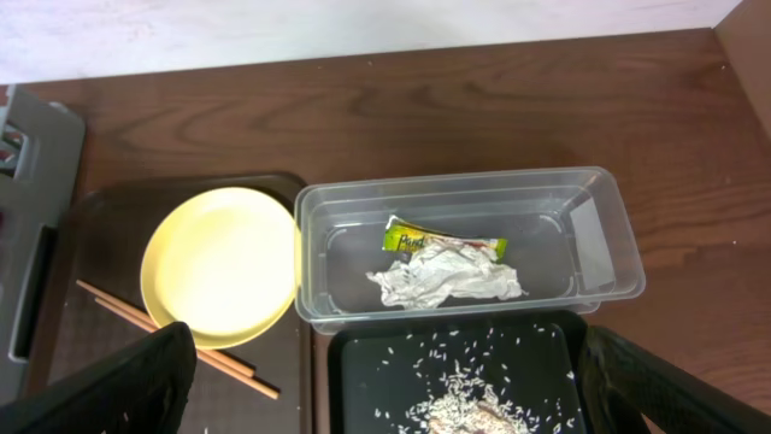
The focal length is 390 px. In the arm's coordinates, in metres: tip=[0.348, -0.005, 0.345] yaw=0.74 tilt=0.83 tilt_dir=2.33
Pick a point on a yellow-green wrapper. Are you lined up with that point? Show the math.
Yellow-green wrapper: at (415, 236)
Where the gripper would land, going straight down: (390, 374)
Gap right in the picture ≈ 0.029 m
Gap up in the picture ≈ 0.148 m
Picture right, in the arm's axes = (cos(yaw), sin(yaw)) = (cos(0.74), sin(0.74)) = (0.738, 0.674)
Picture up, in the arm's axes = (-sin(yaw), cos(yaw)) = (-0.674, 0.738)
Move = gap right · picture right + gap up · picture up = 0.029 · (0.738, 0.674) + 0.148 · (-0.674, 0.738) = (-0.078, 0.129) m
New position = tip + move = (0.348, -0.005) + (-0.078, 0.129) = (0.270, 0.124) m
Length of the move = √((-0.078)² + 0.129²) = 0.151 m
Lined up (within 0.02 m)? 0.151 ≥ 0.02, so no
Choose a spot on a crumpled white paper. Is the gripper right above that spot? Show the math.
Crumpled white paper: at (446, 281)
Where the gripper would land, going straight down: (390, 374)
Gap right in the picture ≈ 0.062 m
Gap up in the picture ≈ 0.095 m
Picture right, in the arm's axes = (cos(yaw), sin(yaw)) = (cos(0.74), sin(0.74)) = (0.738, 0.674)
Picture up, in the arm's axes = (-sin(yaw), cos(yaw)) = (-0.674, 0.738)
Move = gap right · picture right + gap up · picture up = 0.062 · (0.738, 0.674) + 0.095 · (-0.674, 0.738) = (-0.018, 0.112) m
New position = tip + move = (0.348, -0.005) + (-0.018, 0.112) = (0.330, 0.107) m
Length of the move = √((-0.018)² + 0.112²) = 0.113 m
Lined up (within 0.02 m)? 0.113 ≥ 0.02, so no
